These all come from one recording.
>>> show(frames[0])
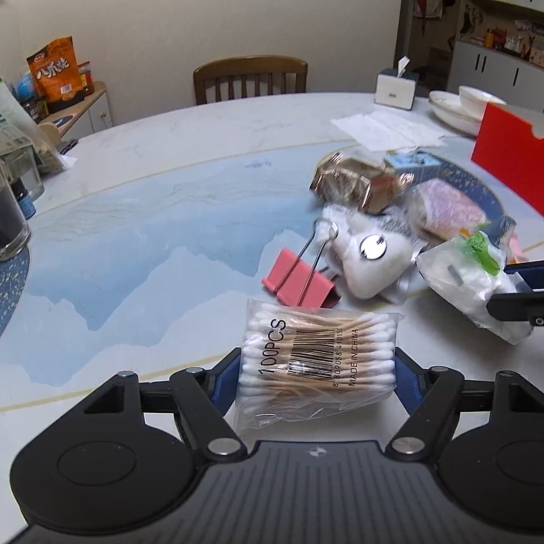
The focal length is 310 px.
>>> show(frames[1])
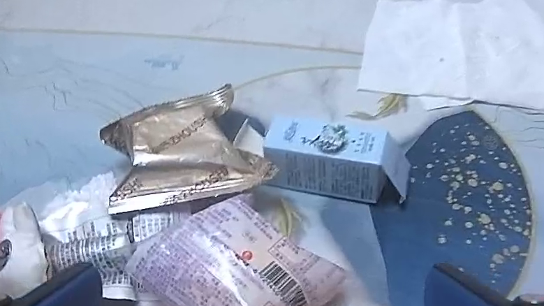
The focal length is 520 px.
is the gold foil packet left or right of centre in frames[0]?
Right.
